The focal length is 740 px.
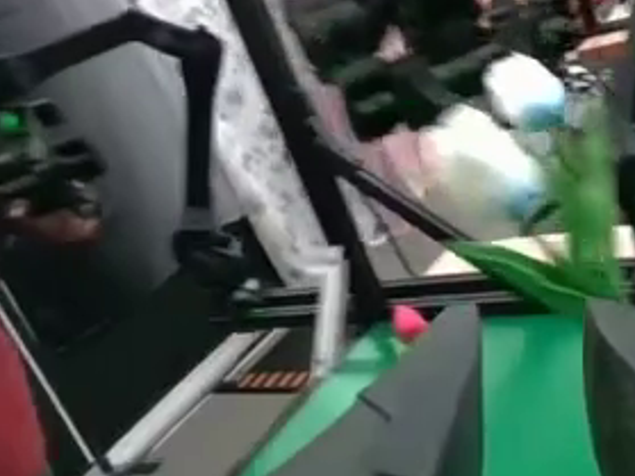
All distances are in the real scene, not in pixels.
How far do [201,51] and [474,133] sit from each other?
0.462 m

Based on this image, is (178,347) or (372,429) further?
(178,347)

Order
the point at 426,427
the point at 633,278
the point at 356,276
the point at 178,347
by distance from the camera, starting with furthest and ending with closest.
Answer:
the point at 178,347 → the point at 356,276 → the point at 633,278 → the point at 426,427

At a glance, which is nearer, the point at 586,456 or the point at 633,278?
the point at 586,456

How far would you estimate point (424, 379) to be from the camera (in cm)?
7.8

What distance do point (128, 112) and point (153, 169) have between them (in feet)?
0.726

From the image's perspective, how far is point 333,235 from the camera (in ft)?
2.861

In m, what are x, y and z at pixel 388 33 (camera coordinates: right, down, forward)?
(0.055, -0.157, 0.558)

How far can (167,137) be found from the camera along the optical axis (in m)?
2.933

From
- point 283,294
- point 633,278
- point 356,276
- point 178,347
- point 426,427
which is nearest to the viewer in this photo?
point 426,427

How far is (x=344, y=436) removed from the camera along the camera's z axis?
6.7cm

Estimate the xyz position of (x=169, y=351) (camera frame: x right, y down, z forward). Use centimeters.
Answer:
(-51.3, 40.8, 281.5)

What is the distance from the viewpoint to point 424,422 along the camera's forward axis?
0.069 metres

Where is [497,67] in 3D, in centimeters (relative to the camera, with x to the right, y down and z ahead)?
(12.9, -12.3, 51.2)

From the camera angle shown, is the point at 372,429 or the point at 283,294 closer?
the point at 372,429

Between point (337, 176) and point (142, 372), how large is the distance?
2.051 metres

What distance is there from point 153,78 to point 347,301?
2246 mm

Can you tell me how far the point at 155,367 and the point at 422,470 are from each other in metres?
2.796

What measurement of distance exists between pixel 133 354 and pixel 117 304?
7.52 inches

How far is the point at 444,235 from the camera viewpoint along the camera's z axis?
78.7 cm

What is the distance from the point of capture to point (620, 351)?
0.270 feet

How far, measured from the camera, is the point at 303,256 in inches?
123.04

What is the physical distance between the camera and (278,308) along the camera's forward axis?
1030 mm
